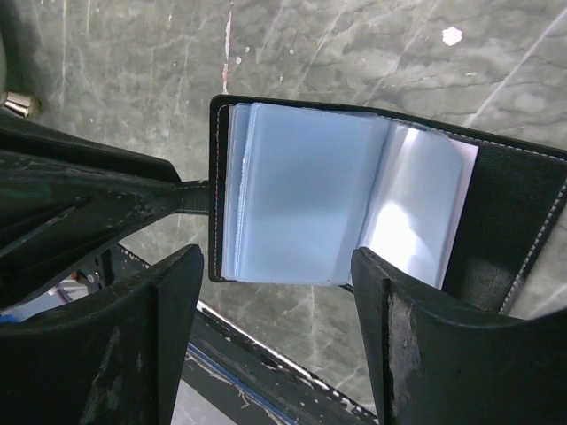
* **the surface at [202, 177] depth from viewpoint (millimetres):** 245
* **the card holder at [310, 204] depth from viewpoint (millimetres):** 168
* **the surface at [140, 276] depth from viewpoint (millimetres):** 110
